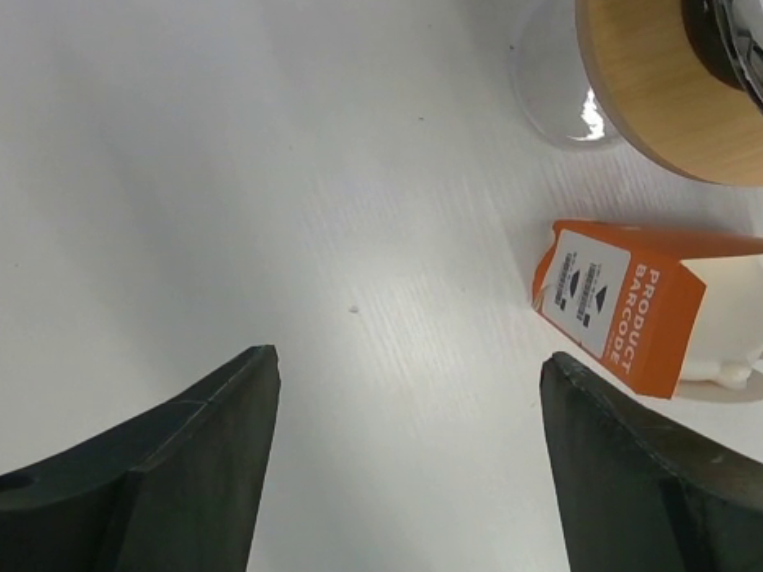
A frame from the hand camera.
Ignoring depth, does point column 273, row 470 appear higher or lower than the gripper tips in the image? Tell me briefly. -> In the image, point column 273, row 470 appears lower than the gripper tips.
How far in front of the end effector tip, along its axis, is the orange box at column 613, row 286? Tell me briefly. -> About 9cm, forward only.
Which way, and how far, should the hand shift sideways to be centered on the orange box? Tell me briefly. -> It's 9cm to the right.
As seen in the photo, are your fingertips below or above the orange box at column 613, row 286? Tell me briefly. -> The fingertips appear below the orange box at column 613, row 286 in the photo.
